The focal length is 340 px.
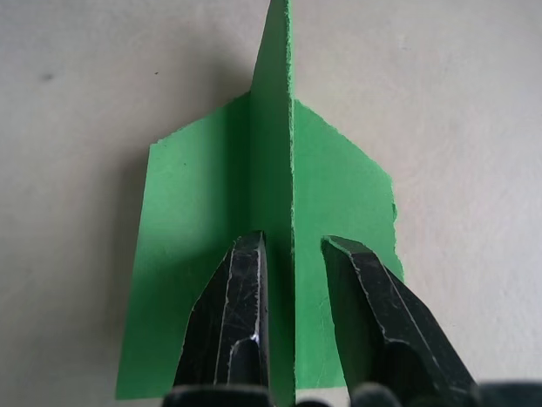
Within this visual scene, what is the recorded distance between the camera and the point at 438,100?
15.9 cm

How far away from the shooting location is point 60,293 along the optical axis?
0.388 feet

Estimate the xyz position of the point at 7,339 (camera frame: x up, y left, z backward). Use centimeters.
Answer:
(-4.5, 8.8, -11.3)

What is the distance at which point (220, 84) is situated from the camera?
148 mm

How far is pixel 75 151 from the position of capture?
0.133 meters

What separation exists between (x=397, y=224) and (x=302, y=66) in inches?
3.24

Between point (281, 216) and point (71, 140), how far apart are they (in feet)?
0.308

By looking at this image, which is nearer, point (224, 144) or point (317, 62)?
point (224, 144)

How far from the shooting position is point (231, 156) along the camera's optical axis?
0.425 ft

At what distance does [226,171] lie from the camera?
127 mm

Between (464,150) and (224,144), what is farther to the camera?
(464,150)

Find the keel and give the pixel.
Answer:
[272, 127]

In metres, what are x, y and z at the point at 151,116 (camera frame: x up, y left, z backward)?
(0.036, 0.049, -0.140)

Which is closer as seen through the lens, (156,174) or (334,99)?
(156,174)

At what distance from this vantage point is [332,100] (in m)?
0.153

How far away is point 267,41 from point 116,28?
76 mm

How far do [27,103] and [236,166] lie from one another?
9.0 cm

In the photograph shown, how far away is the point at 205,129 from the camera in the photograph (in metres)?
0.131
